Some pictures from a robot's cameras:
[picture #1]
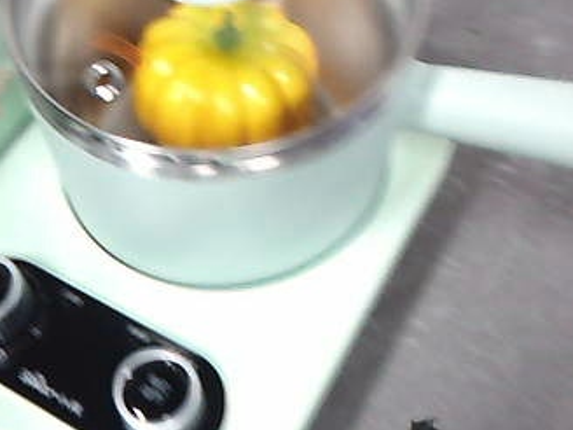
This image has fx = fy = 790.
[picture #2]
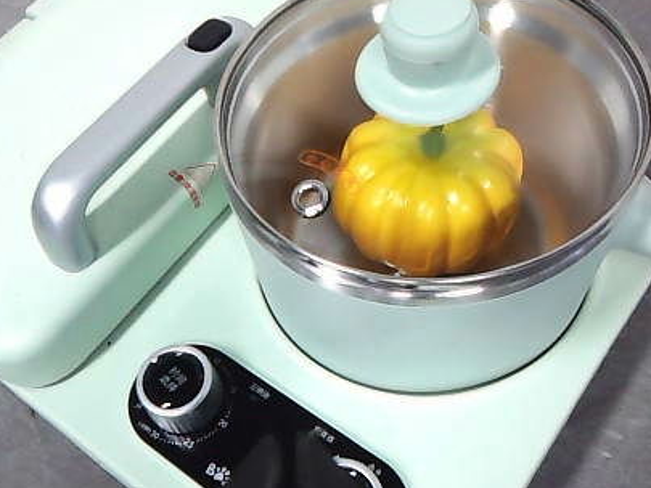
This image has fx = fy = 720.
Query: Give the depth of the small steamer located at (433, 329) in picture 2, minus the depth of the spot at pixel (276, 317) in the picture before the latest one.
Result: -71 millimetres.
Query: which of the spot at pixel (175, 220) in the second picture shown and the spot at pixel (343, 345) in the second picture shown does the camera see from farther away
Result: The spot at pixel (175, 220) in the second picture shown.
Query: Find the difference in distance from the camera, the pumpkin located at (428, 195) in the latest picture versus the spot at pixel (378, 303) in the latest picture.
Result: Roughly 56 millimetres.
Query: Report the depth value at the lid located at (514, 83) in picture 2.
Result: Roughly 311 millimetres.
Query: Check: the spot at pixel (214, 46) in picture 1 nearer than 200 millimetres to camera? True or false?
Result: False.
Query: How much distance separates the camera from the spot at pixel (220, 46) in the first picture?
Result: Roughly 336 millimetres.
